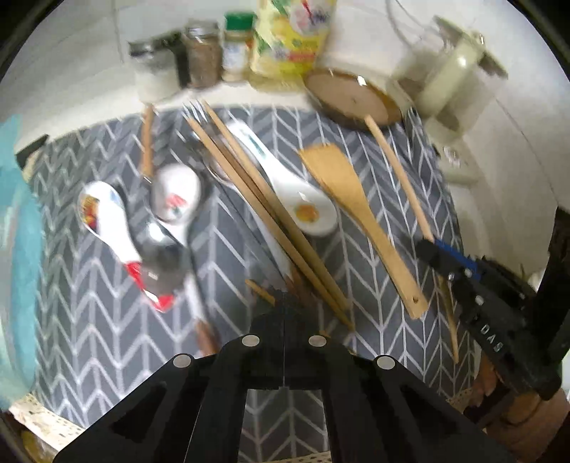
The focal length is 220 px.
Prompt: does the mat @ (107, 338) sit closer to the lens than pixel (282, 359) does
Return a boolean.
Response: false

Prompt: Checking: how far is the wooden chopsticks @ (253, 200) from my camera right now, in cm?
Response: 17.3 centimeters

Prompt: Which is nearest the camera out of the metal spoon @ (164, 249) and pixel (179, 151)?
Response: the metal spoon @ (164, 249)

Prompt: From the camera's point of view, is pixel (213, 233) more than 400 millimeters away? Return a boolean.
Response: false

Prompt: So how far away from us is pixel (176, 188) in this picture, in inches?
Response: 6.7 inches

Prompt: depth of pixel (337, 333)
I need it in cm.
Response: 16.7 centimeters

